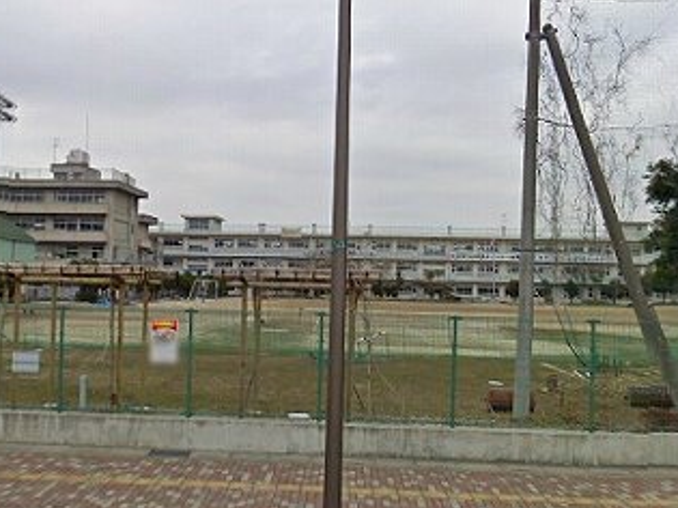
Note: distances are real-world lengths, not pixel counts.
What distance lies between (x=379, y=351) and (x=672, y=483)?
12791 millimetres

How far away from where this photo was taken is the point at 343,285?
5798mm

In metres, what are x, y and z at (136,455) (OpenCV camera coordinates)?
(-2.53, 2.52, 9.19)

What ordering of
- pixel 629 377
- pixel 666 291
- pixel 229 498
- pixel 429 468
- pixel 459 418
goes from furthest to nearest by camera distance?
pixel 666 291
pixel 629 377
pixel 459 418
pixel 429 468
pixel 229 498

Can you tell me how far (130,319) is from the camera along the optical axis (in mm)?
27891

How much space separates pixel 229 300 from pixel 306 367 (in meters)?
41.9

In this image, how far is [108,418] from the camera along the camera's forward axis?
378 inches

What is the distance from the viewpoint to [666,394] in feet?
43.1

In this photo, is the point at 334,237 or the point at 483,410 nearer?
the point at 334,237

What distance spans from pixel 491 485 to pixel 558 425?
9.56 ft

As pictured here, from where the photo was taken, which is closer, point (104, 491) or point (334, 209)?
point (334, 209)

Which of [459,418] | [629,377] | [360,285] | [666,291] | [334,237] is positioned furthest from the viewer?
[666,291]

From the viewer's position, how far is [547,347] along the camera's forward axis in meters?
26.5

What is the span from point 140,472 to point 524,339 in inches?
245

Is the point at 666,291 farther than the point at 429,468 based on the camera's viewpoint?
Yes

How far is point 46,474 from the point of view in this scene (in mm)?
8027

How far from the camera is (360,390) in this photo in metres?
14.6

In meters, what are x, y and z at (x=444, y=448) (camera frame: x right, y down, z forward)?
(1.30, 2.44, 9.54)

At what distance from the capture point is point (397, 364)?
1961 centimetres

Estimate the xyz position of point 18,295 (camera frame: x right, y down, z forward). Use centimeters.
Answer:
(-577, 76, 1305)

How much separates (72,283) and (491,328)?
1104 cm

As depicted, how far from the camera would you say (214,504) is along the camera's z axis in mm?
7155

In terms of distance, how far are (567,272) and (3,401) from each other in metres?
11.8
